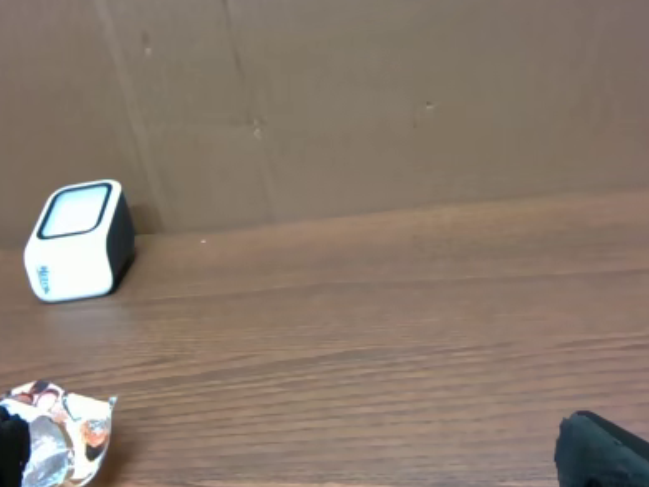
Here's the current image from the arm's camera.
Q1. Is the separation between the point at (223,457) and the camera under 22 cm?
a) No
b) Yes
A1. a)

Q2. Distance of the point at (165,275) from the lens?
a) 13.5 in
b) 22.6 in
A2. b)

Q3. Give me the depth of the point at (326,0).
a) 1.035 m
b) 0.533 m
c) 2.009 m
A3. b)

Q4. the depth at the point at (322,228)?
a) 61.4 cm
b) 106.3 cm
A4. a)

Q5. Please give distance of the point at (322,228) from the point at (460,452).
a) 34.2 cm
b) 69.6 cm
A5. a)

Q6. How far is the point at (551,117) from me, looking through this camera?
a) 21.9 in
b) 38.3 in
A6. a)

